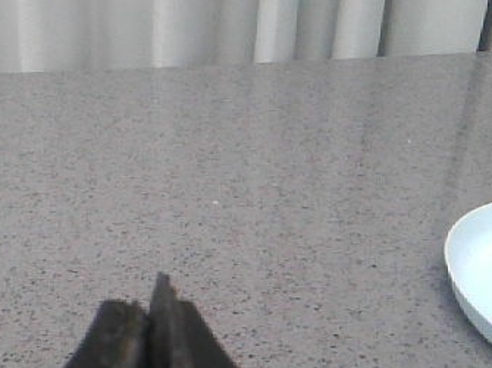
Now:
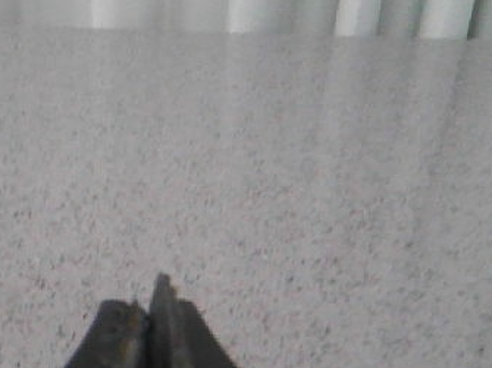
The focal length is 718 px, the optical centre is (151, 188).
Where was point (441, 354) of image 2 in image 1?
out of view
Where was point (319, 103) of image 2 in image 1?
[240, 145]
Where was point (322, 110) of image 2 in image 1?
[243, 153]
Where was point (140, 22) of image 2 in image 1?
[68, 62]
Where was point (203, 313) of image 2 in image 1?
out of view
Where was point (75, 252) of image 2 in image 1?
[17, 343]
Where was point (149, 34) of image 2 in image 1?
[78, 75]
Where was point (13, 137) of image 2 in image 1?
out of view
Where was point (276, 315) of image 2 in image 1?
out of view
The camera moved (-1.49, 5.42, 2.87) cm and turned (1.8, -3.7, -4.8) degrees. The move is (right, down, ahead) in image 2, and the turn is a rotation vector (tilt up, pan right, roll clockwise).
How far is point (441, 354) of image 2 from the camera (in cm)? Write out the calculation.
Same point in image 1: out of view, so can't triangulate
Estimated depth ≈ 28.0 cm
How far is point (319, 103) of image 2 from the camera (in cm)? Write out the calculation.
Same point in image 1: (240, 145)
Lens distortion: small
Corrected for the turn = (240, 145) rotated by (-1.8, 3.7, 4.8) degrees = (290, 177)
Parallax in y = 177 - 103 = 74 px
Pixels from centre = 177 - 188 = -11 px
Depth = (focal length * move down - pixels from centre * move ahead) / parallax = (718 * 5.42 - (-11) * 2.87) / 74 = (3891.56 - (-31.57)) / 74 = 3923.13 / 74 = 53.0 cm
